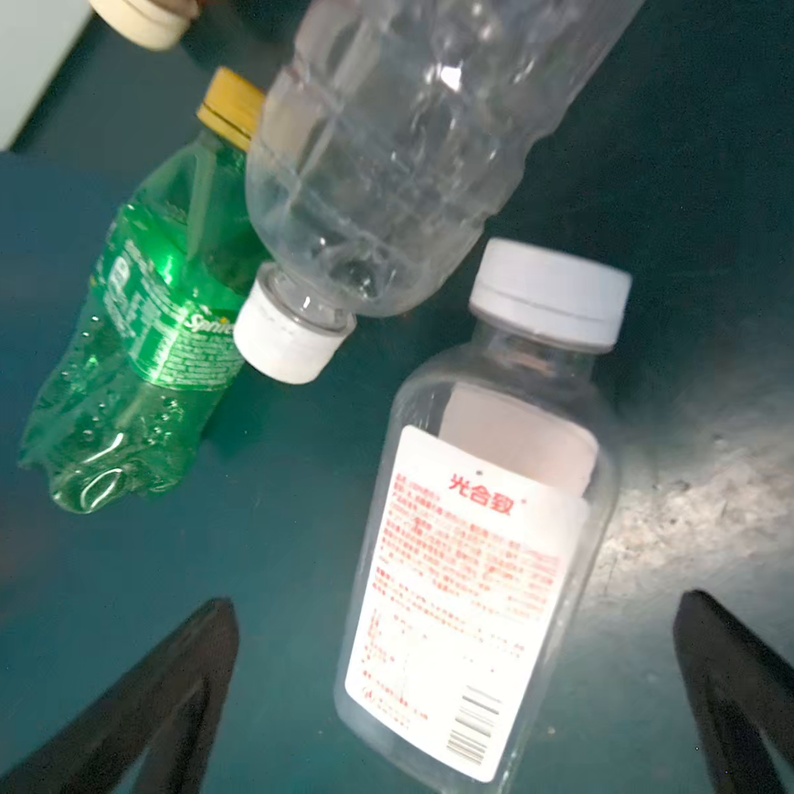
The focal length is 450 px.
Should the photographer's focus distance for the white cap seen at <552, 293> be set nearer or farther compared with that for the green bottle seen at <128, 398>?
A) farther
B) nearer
B
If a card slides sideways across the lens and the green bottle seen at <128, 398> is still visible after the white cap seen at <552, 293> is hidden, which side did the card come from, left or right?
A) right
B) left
A
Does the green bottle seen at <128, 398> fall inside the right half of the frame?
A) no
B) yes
A
